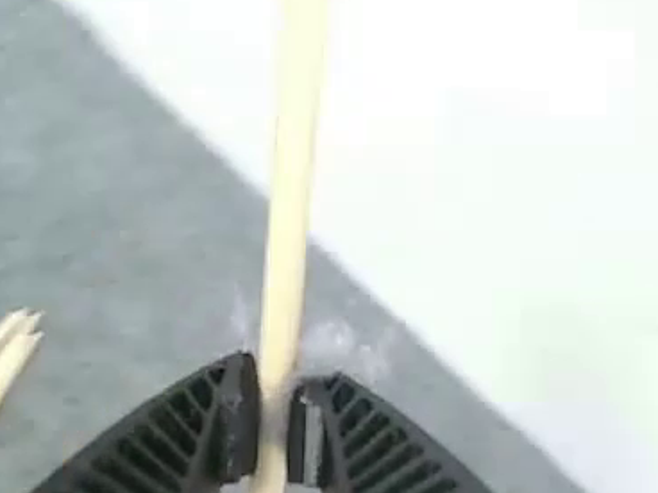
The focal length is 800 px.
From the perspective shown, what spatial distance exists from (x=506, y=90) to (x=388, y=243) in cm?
13.6

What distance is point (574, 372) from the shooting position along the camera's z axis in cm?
49.6

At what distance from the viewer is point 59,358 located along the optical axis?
1.364 feet

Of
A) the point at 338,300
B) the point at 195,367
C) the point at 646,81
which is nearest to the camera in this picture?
the point at 646,81

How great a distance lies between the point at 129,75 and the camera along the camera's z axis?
54.7 centimetres

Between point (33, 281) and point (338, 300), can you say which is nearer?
point (33, 281)

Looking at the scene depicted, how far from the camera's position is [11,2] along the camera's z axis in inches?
21.00

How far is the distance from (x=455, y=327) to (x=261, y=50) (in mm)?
215

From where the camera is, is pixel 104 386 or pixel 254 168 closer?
pixel 104 386

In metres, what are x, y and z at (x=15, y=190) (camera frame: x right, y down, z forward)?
(-0.176, -0.032, 0.456)

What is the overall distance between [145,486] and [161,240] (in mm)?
400

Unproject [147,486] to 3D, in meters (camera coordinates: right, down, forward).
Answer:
(-0.021, 0.028, 0.095)

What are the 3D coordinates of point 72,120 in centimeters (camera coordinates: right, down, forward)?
(-15.9, -7.8, 50.3)

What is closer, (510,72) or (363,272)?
(510,72)

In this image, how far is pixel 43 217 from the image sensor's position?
0.46m

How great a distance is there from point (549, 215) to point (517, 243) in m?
0.03

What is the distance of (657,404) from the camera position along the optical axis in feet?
1.57

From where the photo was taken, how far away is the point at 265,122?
0.52 meters

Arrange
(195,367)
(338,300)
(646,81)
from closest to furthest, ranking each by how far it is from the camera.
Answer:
1. (646,81)
2. (195,367)
3. (338,300)

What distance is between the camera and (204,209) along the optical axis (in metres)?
0.52

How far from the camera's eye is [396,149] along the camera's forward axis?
1.561 feet

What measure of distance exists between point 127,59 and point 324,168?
15.8 centimetres

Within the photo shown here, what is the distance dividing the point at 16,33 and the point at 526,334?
14.81 inches
